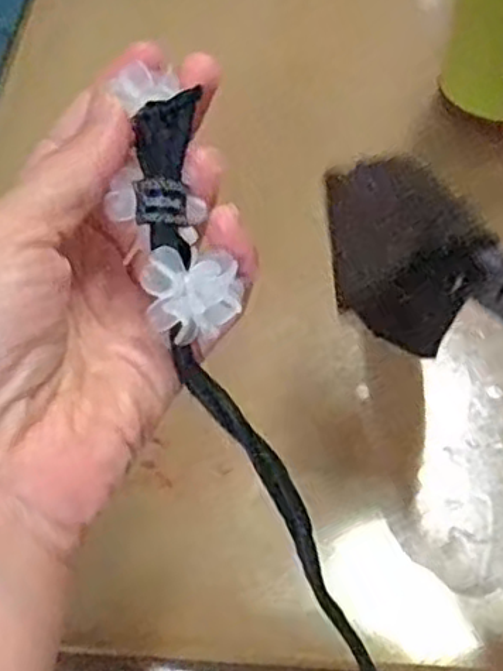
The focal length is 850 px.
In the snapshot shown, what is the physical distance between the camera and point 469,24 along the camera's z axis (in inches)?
17.62

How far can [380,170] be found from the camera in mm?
314

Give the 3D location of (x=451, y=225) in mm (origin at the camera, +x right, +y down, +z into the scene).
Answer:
(70, -38, 298)

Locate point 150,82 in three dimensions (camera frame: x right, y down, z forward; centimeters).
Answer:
(-2.9, -7.1, 23.7)

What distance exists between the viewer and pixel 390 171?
1.021 ft

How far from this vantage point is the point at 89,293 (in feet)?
0.80

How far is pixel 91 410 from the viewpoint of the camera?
8.22 inches

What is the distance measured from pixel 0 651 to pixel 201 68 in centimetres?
16.6

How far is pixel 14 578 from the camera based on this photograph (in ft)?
0.63

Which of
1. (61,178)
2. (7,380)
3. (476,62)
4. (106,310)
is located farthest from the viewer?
(476,62)

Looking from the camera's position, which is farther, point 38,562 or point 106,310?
point 106,310

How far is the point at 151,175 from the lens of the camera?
23.1 centimetres

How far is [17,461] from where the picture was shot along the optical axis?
0.19 m

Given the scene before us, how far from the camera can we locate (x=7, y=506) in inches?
7.55

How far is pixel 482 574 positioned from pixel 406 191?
38.3cm

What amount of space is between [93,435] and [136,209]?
6.6cm

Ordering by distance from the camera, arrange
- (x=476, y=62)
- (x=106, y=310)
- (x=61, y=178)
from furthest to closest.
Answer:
(x=476, y=62) > (x=106, y=310) > (x=61, y=178)

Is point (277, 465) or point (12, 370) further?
point (277, 465)

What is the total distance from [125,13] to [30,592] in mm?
528

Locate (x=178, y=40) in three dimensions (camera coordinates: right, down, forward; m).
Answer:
(-0.056, -0.228, 0.651)

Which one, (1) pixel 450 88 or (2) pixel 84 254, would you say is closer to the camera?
(2) pixel 84 254
